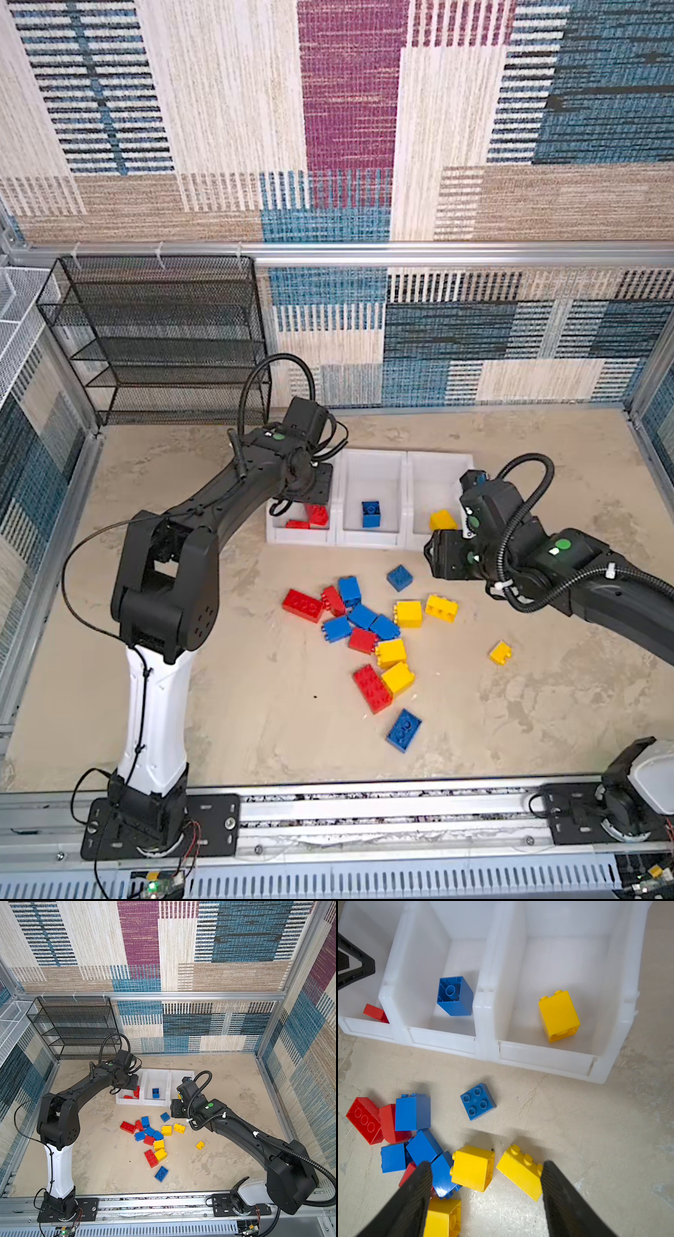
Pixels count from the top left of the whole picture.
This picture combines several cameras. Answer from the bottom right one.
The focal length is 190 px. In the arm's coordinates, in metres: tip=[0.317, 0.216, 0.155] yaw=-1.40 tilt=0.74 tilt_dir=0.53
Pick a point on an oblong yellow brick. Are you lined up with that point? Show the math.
Oblong yellow brick: pixel (521, 1172)
Going straight down, the gripper lands at: (522, 1137)
Error right in the picture ~ 0.002 m
Error up in the picture ~ -0.028 m
Picture right, in the arm's axes = (cos(yaw), sin(yaw)) = (cos(-1.40), sin(-1.40)) = (0.170, -0.985)
Picture up, in the arm's axes = (-sin(yaw), cos(yaw)) = (0.985, 0.170)
Move = error right * picture right + error up * picture up = 0.002 * (0.170, -0.985) + (-0.028) * (0.985, 0.170) = (-0.027, -0.007) m
Goal = tip + move = (0.317, 0.216) + (-0.027, -0.007) = (0.290, 0.209) m
Length of the move = sqrt((-0.027)**2 + (-0.007)**2) = 0.028 m
Lined up (within 0.02 m)? 0.028 >= 0.02, so no
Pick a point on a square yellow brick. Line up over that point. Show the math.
Square yellow brick: pixel (472, 1167)
Going straight down, the gripper lands at: (522, 1137)
Error right in the picture ~ -0.051 m
Error up in the picture ~ -0.028 m
Picture right, in the arm's axes = (cos(yaw), sin(yaw)) = (cos(-1.40), sin(-1.40)) = (0.170, -0.985)
Picture up, in the arm's axes = (-sin(yaw), cos(yaw)) = (0.985, 0.170)
Move = error right * picture right + error up * picture up = -0.051 * (0.170, -0.985) + (-0.028) * (0.985, 0.170) = (-0.036, 0.045) m
Goal = tip + move = (0.317, 0.216) + (-0.036, 0.045) = (0.281, 0.261) m
Length of the move = sqrt((-0.036)**2 + 0.045**2) = 0.058 m
Lined up before moving (within 0.02 m)? 0.058 >= 0.02, so no
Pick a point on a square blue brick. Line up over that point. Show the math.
Square blue brick: pixel (477, 1101)
Going straight down, the gripper lands at: (522, 1137)
Error right in the picture ~ -0.049 m
Error up in the picture ~ 0.040 m
Picture right, in the arm's axes = (cos(yaw), sin(yaw)) = (cos(-1.40), sin(-1.40)) = (0.170, -0.985)
Picture up, in the arm's axes = (-sin(yaw), cos(yaw)) = (0.985, 0.170)
Move = error right * picture right + error up * picture up = -0.049 * (0.170, -0.985) + 0.040 * (0.985, 0.170) = (0.031, 0.055) m
Goal = tip + move = (0.317, 0.216) + (0.031, 0.055) = (0.348, 0.271) m
Length of the move = sqrt(0.031**2 + 0.055**2) = 0.063 m
Lined up before moving (within 0.02 m)? 0.063 >= 0.02, so no
